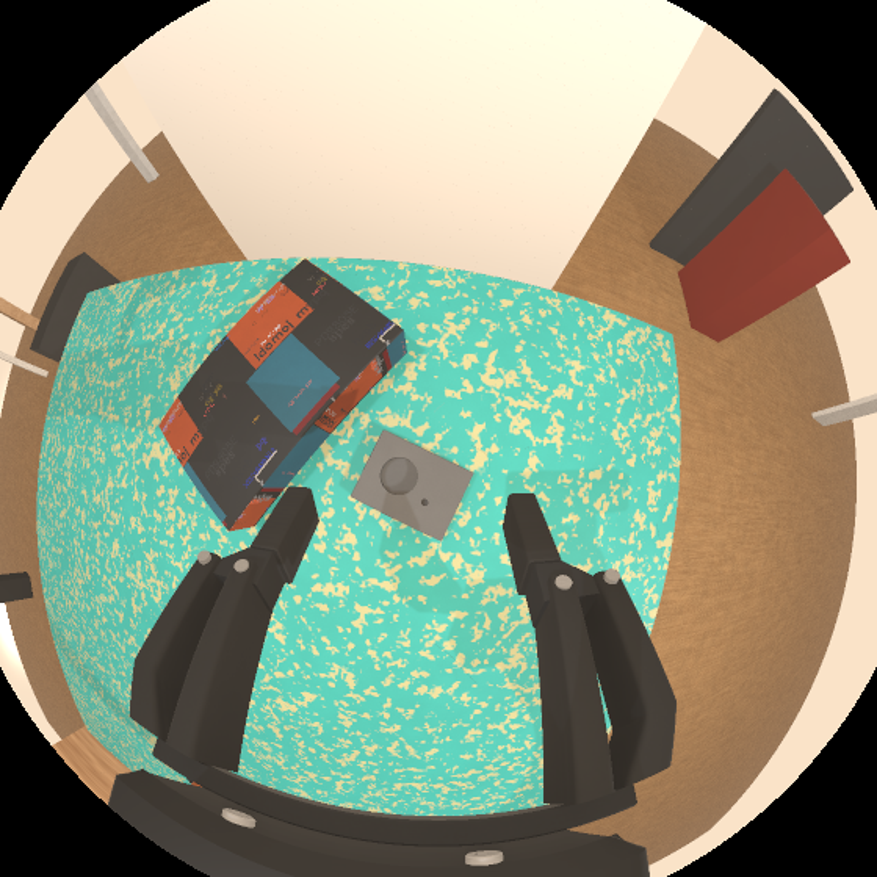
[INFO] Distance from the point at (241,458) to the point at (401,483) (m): 0.10
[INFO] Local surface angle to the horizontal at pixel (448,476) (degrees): 0
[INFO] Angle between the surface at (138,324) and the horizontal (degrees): 0
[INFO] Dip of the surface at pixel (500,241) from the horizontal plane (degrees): 90
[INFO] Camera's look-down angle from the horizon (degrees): 81
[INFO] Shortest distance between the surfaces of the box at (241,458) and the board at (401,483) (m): 0.03
